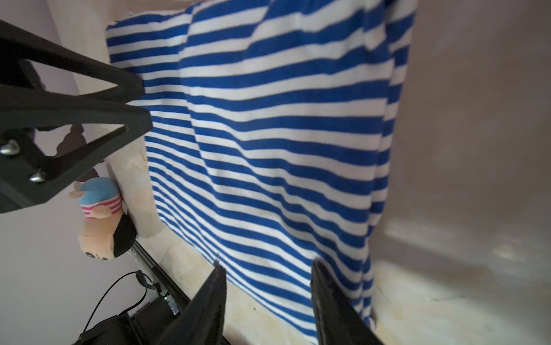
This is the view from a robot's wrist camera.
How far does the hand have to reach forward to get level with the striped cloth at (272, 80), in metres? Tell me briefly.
Around 0.024 m to go.
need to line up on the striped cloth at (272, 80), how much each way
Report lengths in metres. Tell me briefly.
The move is 0.000 m right and 0.082 m up.
